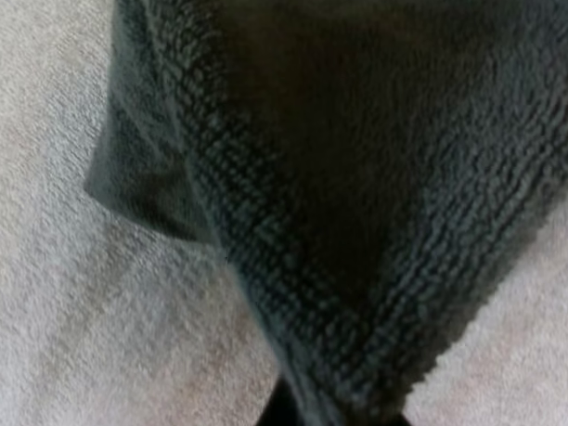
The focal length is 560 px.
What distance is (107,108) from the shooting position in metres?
0.265

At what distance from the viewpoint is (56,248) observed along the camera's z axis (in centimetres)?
29.4

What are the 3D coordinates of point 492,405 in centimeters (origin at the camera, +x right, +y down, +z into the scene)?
(10.1, 9.3, 27.1)

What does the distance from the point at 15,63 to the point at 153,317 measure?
139mm

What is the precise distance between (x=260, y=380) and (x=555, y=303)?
0.147 meters

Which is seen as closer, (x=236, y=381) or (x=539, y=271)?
(x=539, y=271)

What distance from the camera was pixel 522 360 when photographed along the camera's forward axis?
0.262 m

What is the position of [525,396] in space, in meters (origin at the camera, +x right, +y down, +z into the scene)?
(0.115, 0.088, 0.267)

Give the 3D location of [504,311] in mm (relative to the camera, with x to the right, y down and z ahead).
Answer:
(101, 45, 257)

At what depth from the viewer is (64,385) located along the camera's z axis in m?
0.317

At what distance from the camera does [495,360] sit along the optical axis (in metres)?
0.264

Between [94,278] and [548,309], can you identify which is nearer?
[548,309]

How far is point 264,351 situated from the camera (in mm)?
287

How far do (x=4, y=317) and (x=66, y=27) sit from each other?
0.159 metres

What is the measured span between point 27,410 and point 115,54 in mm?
210

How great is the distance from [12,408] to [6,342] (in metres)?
0.043

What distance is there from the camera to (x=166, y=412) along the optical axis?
12.18 inches

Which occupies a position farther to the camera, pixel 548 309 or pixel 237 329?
pixel 237 329

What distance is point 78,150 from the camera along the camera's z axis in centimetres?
27.6

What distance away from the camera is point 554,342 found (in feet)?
0.841

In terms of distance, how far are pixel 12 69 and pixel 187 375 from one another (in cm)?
17.4
